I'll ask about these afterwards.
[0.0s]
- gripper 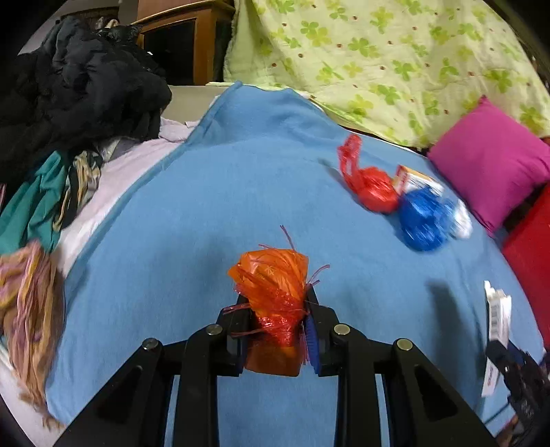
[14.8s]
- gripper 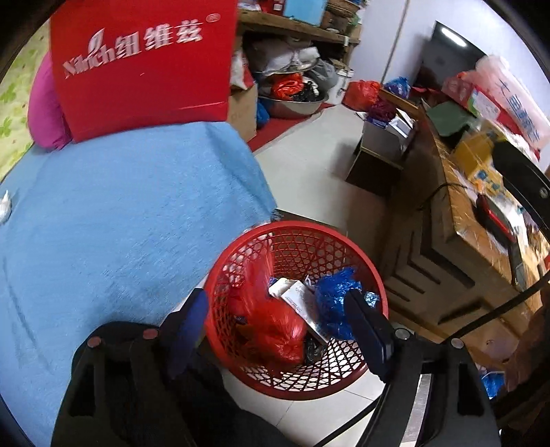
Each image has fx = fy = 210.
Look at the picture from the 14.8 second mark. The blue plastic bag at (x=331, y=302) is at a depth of 26.4 centimetres.
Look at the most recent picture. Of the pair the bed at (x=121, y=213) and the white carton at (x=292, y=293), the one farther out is the white carton.
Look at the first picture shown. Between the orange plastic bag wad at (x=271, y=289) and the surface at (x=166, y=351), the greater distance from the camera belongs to the orange plastic bag wad at (x=271, y=289).
